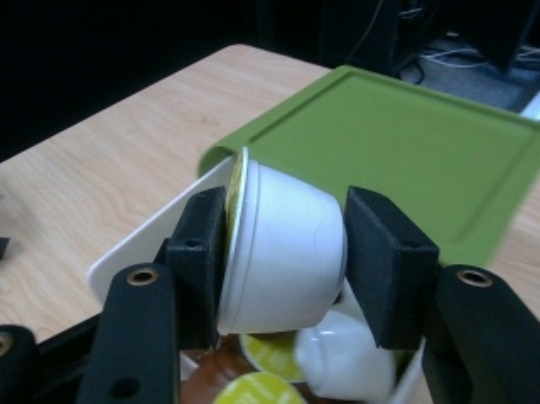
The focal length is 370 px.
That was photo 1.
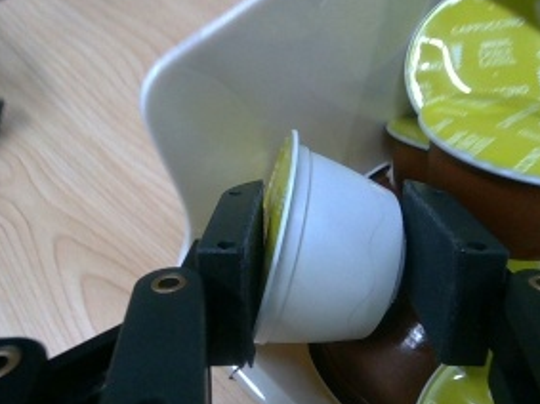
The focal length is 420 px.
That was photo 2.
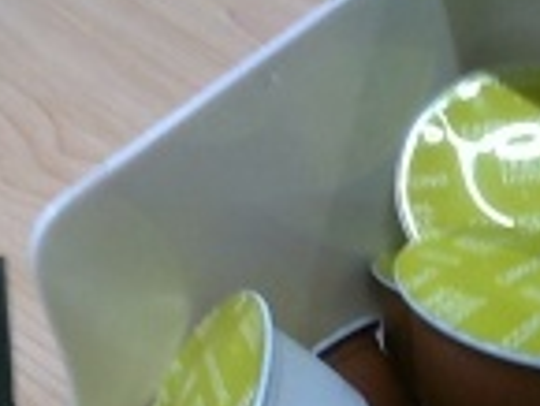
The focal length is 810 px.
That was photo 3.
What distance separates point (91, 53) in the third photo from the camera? 0.359 metres
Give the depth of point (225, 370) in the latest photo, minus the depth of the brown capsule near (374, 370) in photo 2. 0.050 metres
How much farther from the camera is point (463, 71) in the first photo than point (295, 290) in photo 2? 1.630 metres
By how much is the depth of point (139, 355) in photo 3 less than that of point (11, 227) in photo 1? 0.187 metres
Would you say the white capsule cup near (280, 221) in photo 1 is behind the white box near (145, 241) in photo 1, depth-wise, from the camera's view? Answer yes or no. no
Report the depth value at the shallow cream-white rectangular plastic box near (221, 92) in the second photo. 0.096 metres
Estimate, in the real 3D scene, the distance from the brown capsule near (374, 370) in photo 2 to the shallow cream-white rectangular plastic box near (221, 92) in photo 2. 0.071 metres
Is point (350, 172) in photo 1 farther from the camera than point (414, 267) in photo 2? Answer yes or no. yes
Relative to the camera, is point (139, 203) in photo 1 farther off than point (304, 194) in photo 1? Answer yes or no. yes
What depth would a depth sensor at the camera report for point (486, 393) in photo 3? 0.136 metres
